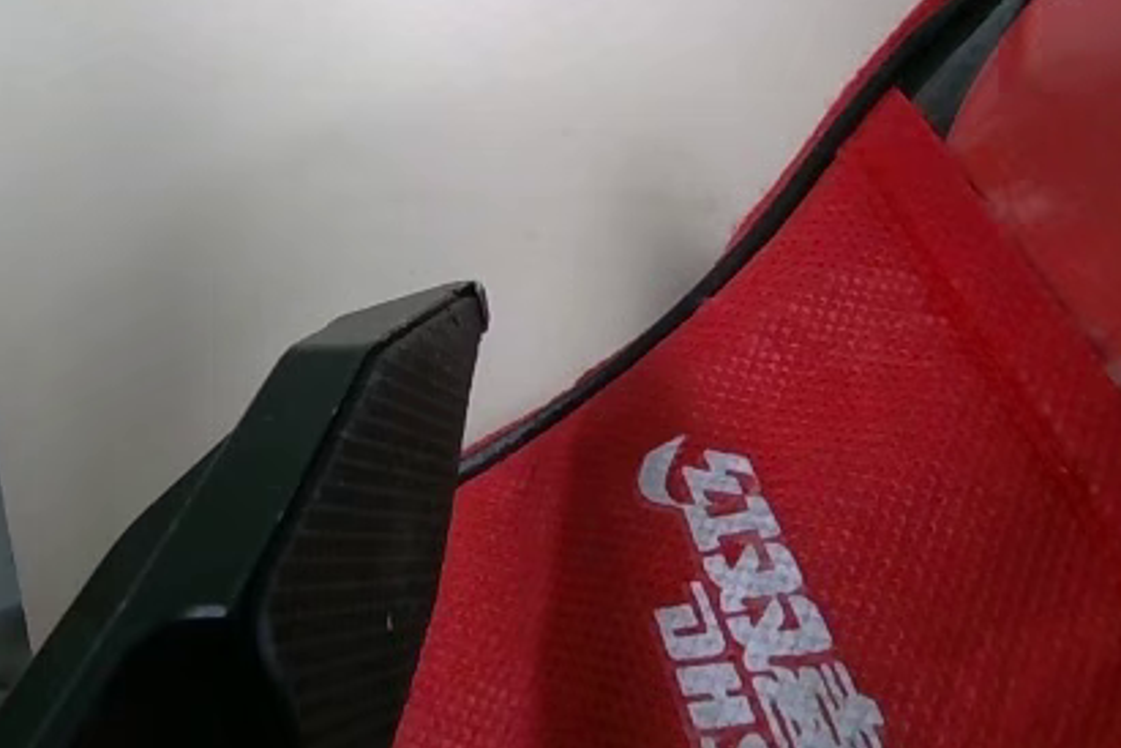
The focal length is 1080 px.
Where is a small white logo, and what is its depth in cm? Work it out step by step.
Pixel: (770, 700)
Opposite edges: (668, 657), (807, 601)
Apparent size = sqrt((807 - 668)^2 + (657 - 601)^2) = 150 px
Actual size ≈ 1.4 cm
Distance from the camera = focal length * actual size / apparent size = 1080 * 1.4 / 150 = 10.1 cm
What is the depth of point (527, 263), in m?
0.16
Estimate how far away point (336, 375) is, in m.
0.07
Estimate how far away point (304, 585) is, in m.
0.06
